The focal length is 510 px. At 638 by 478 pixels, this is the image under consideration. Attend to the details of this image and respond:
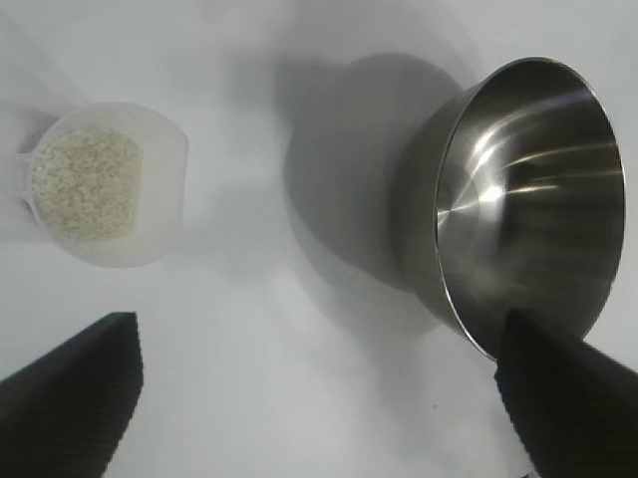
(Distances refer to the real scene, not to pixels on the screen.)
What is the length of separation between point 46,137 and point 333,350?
236 millimetres

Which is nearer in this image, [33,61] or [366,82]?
[33,61]

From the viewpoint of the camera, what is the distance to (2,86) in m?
0.264

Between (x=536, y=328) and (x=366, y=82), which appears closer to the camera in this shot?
(x=536, y=328)

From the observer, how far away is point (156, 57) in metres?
0.303

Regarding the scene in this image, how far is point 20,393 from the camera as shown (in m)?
0.084

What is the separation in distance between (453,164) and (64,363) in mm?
353

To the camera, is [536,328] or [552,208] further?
[552,208]

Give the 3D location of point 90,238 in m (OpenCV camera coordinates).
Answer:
(-0.127, 0.006, 0.278)

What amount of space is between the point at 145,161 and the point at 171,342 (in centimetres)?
11.2

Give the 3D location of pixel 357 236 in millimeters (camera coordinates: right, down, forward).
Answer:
(23, 7, 385)

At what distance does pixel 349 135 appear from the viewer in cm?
36.9

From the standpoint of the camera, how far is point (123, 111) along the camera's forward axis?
282 mm

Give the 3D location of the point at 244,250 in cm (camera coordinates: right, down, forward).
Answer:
(-5.3, 1.5, 33.7)

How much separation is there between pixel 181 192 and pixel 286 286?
100 millimetres

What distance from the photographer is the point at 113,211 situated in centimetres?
28.3

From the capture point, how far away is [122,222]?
0.283m

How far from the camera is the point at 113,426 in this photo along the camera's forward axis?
10.9 cm

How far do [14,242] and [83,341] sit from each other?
0.207 m

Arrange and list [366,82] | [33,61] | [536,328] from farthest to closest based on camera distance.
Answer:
[366,82] → [33,61] → [536,328]

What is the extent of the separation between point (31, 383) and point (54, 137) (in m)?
0.216

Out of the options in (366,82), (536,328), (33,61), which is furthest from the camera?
(366,82)

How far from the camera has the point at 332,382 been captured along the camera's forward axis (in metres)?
0.390
